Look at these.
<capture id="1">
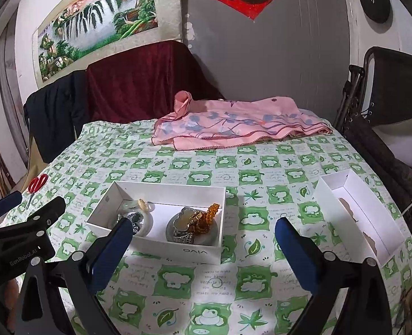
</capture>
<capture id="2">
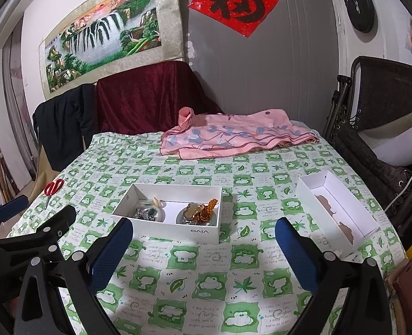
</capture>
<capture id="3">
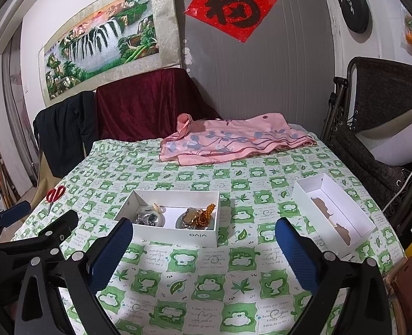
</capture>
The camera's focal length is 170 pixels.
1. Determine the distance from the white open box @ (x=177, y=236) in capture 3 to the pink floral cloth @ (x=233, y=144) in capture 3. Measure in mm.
approx. 358 millimetres
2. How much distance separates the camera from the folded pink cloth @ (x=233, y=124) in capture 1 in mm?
approx. 461 millimetres
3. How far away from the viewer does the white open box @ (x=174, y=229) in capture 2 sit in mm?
approx. 250 millimetres
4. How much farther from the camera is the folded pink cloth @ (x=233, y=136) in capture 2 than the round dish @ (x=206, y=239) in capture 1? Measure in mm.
329 millimetres
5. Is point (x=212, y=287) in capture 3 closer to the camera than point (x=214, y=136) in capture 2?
yes
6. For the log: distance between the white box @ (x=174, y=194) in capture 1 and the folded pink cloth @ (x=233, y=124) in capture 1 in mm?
approx. 285 millimetres
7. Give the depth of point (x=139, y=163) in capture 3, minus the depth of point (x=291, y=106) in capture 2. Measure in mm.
-206 millimetres
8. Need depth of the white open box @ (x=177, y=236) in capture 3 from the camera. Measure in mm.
approx. 260 millimetres
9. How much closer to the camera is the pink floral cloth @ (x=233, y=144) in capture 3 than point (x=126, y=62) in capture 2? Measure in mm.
170 millimetres
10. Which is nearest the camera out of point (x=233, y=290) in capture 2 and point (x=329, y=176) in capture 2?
point (x=233, y=290) in capture 2
